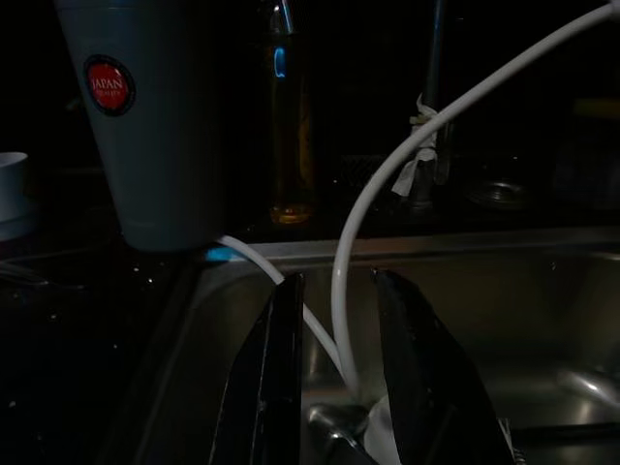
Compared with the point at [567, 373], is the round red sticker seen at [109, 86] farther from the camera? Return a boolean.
False

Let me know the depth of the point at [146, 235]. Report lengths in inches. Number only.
15.1

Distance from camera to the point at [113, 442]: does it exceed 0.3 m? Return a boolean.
False

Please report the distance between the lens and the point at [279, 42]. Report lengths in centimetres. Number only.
38.4

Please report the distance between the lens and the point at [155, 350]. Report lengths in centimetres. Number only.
28.5

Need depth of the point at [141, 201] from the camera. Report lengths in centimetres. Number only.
36.7

